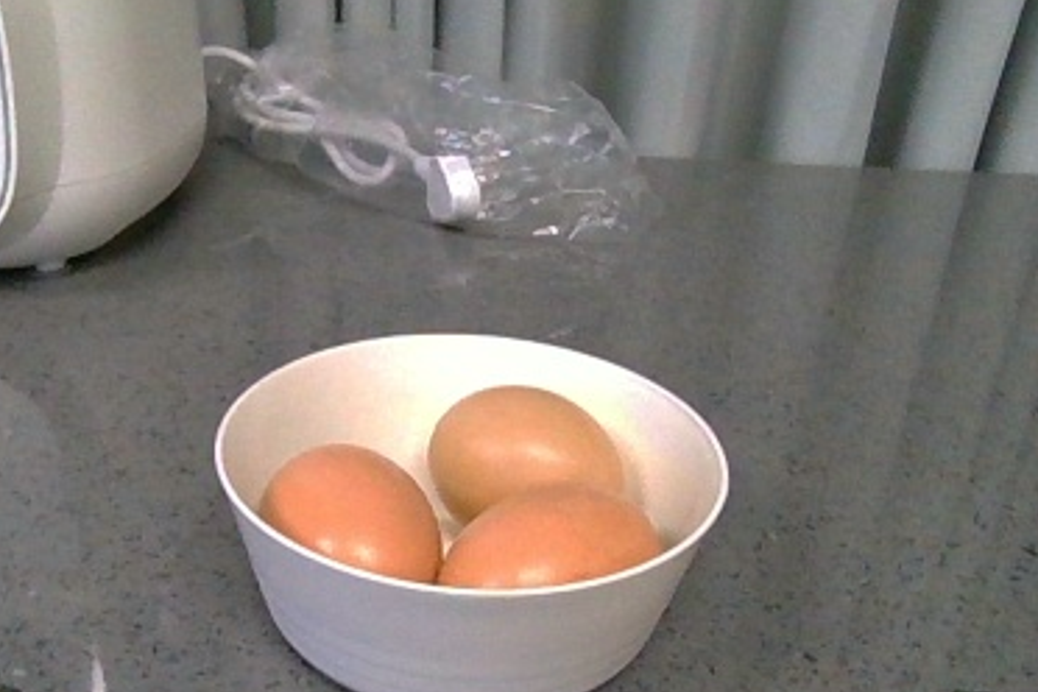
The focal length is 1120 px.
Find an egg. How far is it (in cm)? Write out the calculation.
Pixel: (344, 500)
Opposite edges: (281, 469), (438, 548)
Size in pixels = sqrt((438 - 281)^2 + (548 - 469)^2) = 176 px
Actual size: about 4.2 cm
Distance = focal length * actual size / size in pixels = 1120 * 4.2 / 176 = 26.7 cm
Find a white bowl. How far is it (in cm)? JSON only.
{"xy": [417, 645], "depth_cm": 22.7}
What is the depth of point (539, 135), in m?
0.53
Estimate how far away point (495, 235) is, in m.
0.53
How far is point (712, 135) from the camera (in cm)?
66.6
